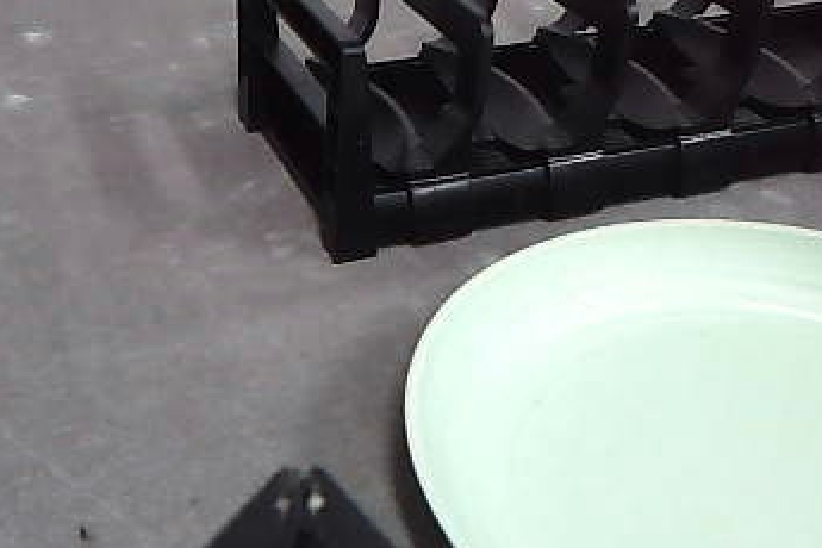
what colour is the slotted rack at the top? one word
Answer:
Black
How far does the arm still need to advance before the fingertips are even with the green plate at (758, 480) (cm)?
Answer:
around 13.1 cm
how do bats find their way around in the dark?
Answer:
Most bats use echolocation, making calls and listening for the echoes.
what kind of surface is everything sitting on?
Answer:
A scuffed grey flat surface
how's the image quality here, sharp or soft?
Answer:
It's a bit soft and low-res, but the main objects are still clear.
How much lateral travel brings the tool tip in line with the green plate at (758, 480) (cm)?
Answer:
right by 11.9 cm
